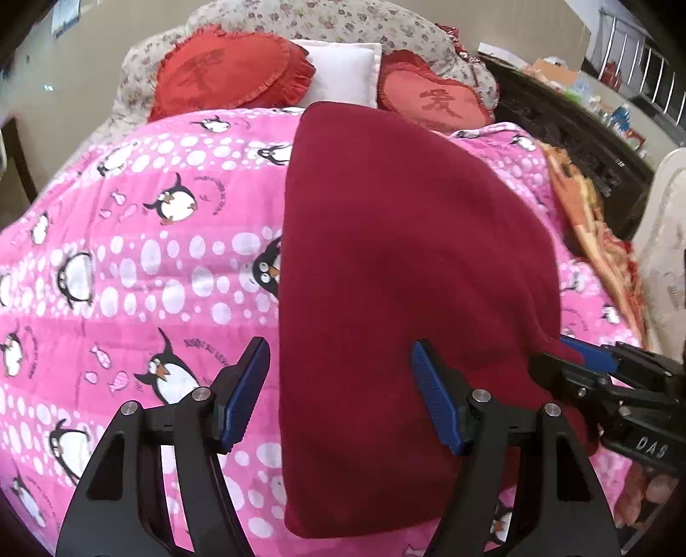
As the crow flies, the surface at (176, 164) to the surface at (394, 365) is 24.1 cm.
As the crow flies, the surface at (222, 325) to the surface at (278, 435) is 7.7 cm.
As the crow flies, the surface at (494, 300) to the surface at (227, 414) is 13.7 cm.
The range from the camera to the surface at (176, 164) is 19.2 cm.
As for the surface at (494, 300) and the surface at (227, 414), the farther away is the surface at (494, 300).
